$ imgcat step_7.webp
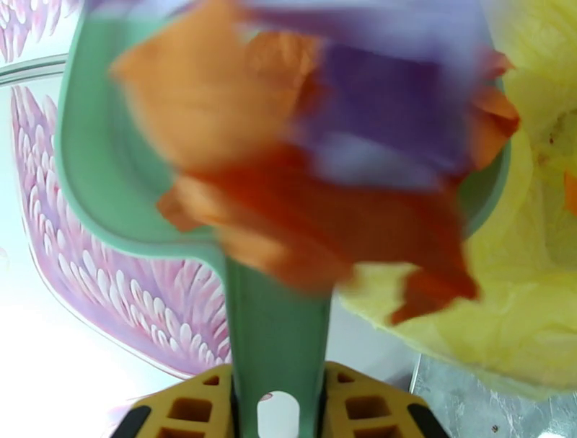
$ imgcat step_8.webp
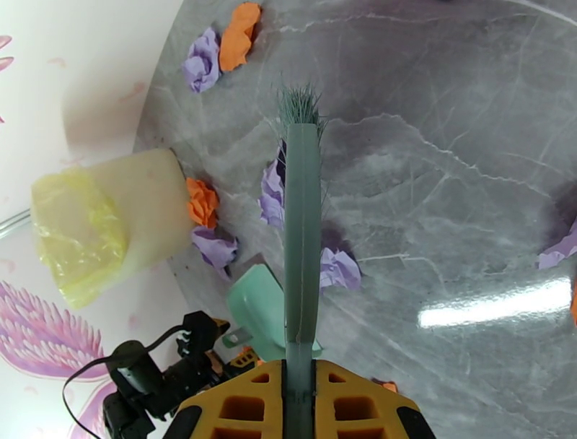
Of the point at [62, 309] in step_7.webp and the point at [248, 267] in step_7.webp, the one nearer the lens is the point at [248, 267] in step_7.webp.
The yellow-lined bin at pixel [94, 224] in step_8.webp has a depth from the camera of 14.0 in.
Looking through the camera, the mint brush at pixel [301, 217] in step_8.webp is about 3.0 in away.
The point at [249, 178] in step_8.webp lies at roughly 13.4 in from the camera.
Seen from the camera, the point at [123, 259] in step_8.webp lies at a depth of 15.3 in.
